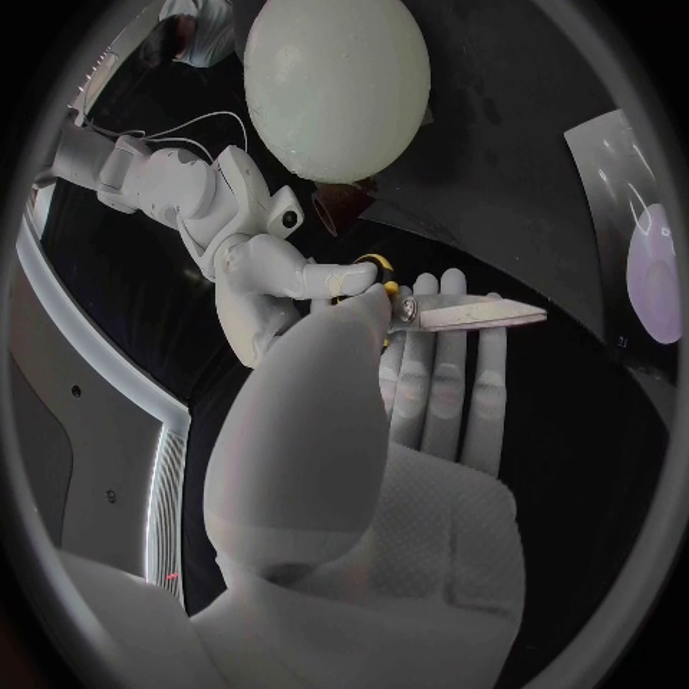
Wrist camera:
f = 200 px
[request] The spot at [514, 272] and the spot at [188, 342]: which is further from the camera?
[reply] spot at [188, 342]
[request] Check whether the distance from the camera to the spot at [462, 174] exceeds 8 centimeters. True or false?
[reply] true
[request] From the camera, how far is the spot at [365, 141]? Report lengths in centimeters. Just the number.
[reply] 11.4
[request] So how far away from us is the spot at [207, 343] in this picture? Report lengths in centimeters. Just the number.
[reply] 116.7
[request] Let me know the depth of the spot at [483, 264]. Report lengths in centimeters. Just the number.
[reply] 21.6
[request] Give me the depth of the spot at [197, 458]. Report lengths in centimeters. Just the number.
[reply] 103.8
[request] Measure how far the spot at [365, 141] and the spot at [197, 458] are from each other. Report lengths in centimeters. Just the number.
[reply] 159.5
